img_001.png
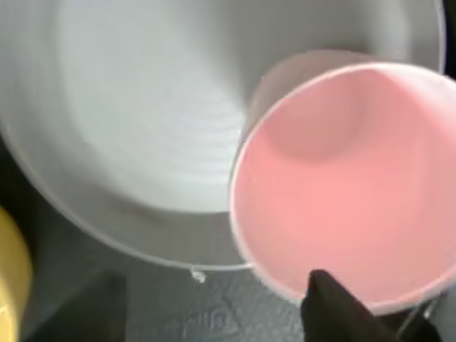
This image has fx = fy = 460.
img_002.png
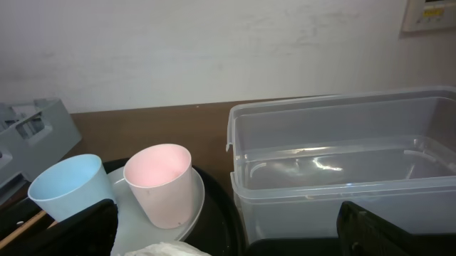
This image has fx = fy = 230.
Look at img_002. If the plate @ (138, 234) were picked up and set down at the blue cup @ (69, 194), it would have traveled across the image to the left.
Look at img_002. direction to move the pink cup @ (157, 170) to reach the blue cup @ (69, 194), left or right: left
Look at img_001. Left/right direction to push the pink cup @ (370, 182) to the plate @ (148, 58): left.
